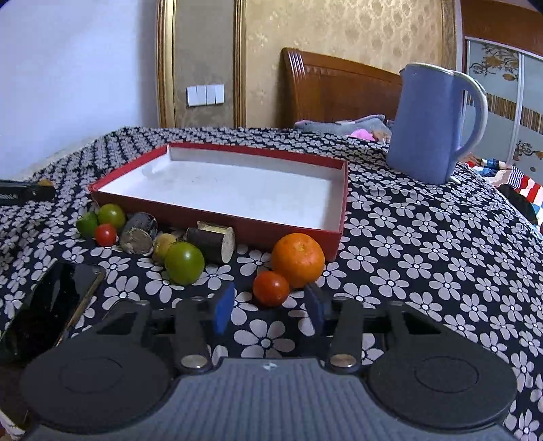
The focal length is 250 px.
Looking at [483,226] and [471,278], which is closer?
[471,278]

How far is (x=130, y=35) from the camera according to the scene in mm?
751

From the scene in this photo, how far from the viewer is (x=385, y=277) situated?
0.676ft

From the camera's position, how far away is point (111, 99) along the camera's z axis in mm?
857

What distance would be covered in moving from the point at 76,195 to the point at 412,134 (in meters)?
0.609

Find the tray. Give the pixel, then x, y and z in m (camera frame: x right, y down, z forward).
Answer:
(217, 217), at (-0.046, -0.008, 0.224)

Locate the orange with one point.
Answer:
(298, 260)

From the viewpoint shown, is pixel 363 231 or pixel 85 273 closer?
pixel 85 273

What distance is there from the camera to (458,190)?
38.8 centimetres

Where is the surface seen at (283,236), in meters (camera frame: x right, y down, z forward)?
(0.012, 0.008, 0.204)

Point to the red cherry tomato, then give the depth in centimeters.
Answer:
[270,288], 17.1 centimeters

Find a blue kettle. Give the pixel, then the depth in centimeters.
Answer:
[431, 122], 36.7 centimeters

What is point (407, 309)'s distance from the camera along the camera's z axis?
7.8 cm

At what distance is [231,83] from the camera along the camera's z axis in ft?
3.407

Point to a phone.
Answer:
[48, 305]

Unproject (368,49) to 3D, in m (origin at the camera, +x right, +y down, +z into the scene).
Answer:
(0.675, -1.207, 1.321)

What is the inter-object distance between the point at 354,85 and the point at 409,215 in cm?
135.8

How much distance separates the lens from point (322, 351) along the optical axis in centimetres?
13.9

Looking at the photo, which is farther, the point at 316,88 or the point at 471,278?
the point at 316,88

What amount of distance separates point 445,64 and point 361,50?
1348 millimetres

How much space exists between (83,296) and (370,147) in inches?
25.45

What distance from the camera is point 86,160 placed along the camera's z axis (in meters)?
0.506
